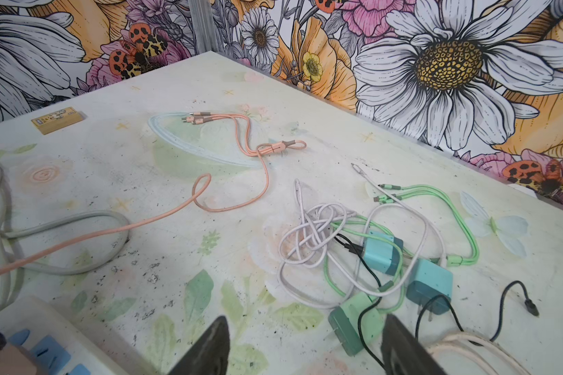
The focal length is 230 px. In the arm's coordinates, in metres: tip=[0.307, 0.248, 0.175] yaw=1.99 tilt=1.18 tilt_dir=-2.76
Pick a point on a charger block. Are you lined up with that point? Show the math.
Charger block: pixel (430, 279)
Spot straight below the gripper: (290, 374)
Error right in the image ~ 0.158 m
Error up in the image ~ 0.080 m
Image right, in the arm's axes = (cos(yaw), sin(yaw)) = (cos(1.99), sin(1.99)) = (-0.407, 0.913)
Image up, in the arm's axes = (-sin(yaw), cos(yaw)) = (-0.913, -0.407)
Move = error right * image right + error up * image up = 0.158 * (-0.407, 0.913) + 0.080 * (-0.913, -0.407) = (-0.137, 0.112) m
Target = tip + move = (0.307, 0.248) + (-0.137, 0.112) = (0.170, 0.360) m
Distance to move = sqrt((-0.137)**2 + 0.112**2) = 0.177 m
Lined up (within 0.02 m)? 0.177 >= 0.02, so no
